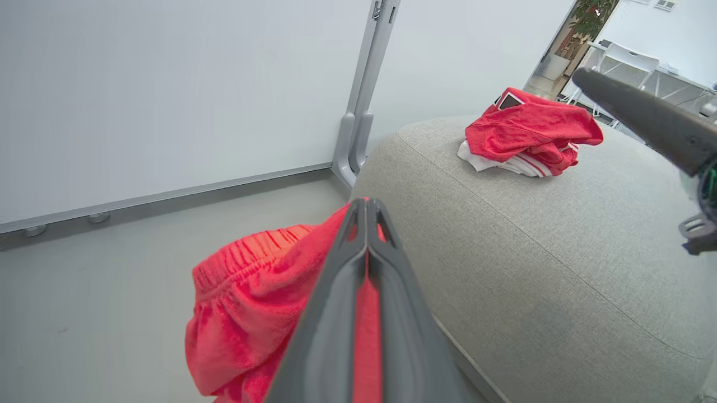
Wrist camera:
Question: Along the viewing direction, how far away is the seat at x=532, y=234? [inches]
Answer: 13.4 inches

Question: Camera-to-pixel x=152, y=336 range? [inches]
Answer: 16.1 inches

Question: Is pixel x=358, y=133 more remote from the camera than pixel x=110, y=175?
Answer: yes

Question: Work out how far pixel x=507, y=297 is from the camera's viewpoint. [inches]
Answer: 13.5 inches

